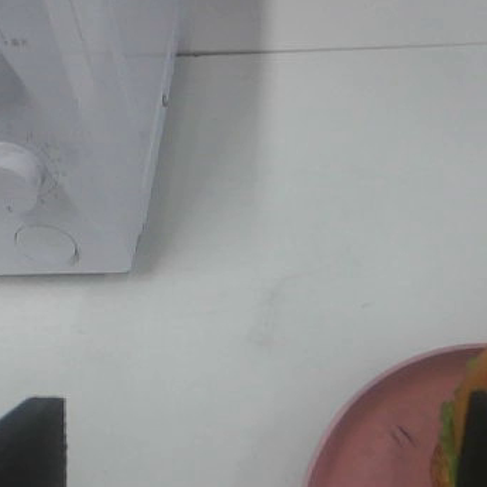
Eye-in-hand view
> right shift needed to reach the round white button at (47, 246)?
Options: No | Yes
No
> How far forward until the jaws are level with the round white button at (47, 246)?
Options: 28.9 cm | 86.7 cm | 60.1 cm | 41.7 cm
28.9 cm
